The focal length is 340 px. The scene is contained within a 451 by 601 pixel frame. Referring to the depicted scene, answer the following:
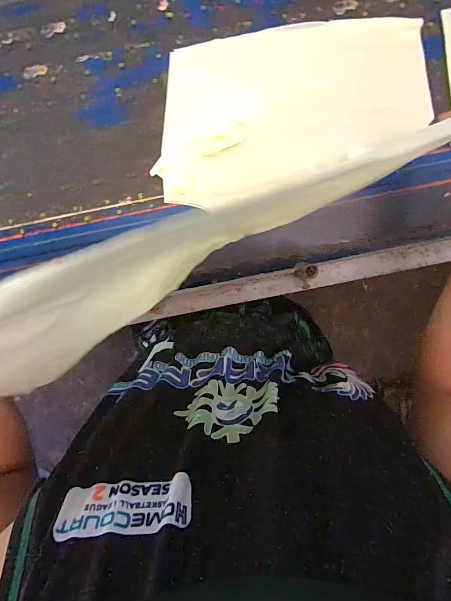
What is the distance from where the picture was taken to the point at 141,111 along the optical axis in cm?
49.0

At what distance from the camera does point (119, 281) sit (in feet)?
1.056

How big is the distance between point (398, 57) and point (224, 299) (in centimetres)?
44.0

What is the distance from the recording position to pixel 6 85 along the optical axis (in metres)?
0.483

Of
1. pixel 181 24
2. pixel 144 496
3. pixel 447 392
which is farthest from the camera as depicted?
pixel 181 24

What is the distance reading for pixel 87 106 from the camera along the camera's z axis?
19.31 inches

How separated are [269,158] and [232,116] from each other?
0.079 metres

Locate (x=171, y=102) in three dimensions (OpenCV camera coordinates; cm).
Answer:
(-7.7, -29.2, 48.1)

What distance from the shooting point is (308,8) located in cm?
46.8

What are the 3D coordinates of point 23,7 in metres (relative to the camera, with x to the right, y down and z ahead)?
(-0.285, -0.419, 0.463)

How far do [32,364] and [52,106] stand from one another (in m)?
0.396

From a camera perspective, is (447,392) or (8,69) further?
(8,69)

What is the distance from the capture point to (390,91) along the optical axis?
0.490 meters

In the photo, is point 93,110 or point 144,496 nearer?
point 144,496

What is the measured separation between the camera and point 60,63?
478 mm

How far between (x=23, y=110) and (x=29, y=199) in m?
0.129

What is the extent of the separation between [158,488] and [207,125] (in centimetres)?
45.6

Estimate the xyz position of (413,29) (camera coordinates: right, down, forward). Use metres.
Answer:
(0.268, -0.388, 0.465)

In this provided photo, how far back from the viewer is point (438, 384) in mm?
416

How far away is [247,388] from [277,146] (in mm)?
355

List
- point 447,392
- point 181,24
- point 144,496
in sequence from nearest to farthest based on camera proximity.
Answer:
point 144,496
point 447,392
point 181,24

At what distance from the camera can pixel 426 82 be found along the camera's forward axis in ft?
1.578
